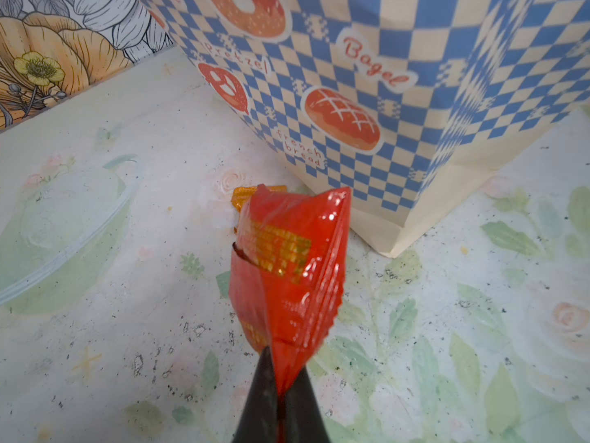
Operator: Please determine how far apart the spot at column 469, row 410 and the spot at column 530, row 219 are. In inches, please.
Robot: 7.5 inches.
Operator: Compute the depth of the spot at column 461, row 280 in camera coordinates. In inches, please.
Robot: 11.3 inches.
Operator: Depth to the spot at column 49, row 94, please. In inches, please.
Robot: 18.8 inches.
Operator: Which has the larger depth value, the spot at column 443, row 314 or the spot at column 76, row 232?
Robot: The spot at column 76, row 232.
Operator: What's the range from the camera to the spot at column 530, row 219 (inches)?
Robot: 12.0 inches.
